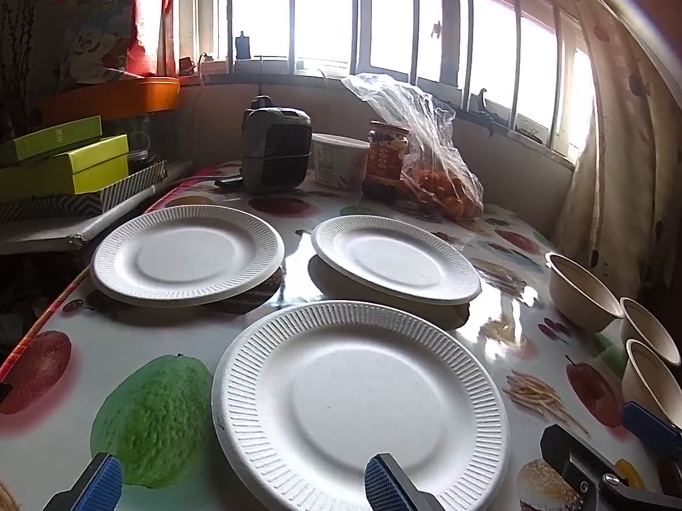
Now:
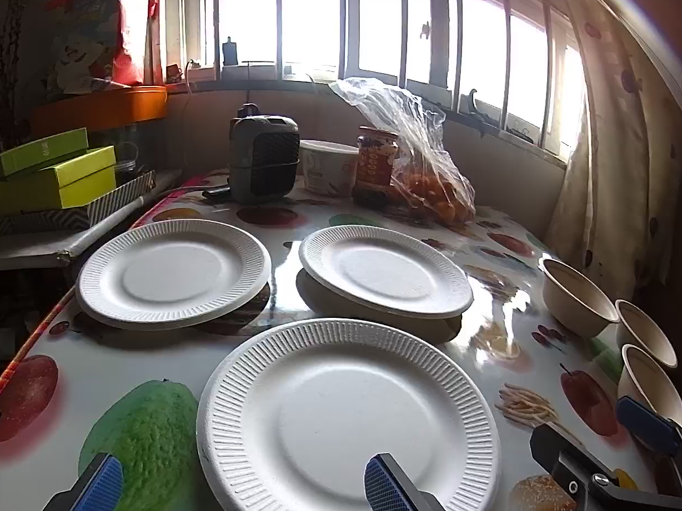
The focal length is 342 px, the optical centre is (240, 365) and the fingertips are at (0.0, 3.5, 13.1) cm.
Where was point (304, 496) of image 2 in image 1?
[318, 468]
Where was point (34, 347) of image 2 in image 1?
[47, 323]
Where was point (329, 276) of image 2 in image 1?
[341, 261]
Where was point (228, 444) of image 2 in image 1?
[243, 415]
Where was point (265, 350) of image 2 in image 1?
[279, 328]
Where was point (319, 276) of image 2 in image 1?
[331, 260]
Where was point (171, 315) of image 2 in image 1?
[186, 293]
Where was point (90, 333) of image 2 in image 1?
[104, 311]
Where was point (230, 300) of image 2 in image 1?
[243, 281]
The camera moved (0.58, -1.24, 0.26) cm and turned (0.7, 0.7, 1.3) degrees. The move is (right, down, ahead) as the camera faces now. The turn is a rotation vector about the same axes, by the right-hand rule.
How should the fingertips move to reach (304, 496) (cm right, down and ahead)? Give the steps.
Same point in image 1: (318, 468)
Lens distortion: too large to triangulate
Depth by eye ≈ 15.2 cm
Right of the camera ≈ 3.0 cm
Down from the camera ≈ 6.3 cm
From the fingertips = (right, down, depth) - fingertips = (3.0, 6.3, 15.2) - (0.0, 3.5, 13.1) = (3.0, 2.8, 2.1) cm
Would the fingertips close on that exact spot? no
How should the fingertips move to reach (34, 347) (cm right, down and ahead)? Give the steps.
Same point in image 1: (47, 323)
Lens distortion: too large to triangulate
Depth by eye ≈ 23.9 cm
Right of the camera ≈ -16.6 cm
Down from the camera ≈ -1.5 cm
From the fingertips = (right, down, depth) - fingertips = (-16.6, -1.5, 23.9) - (0.0, 3.5, 13.1) = (-16.6, -5.0, 10.8) cm
Would the fingertips close on that exact spot? no
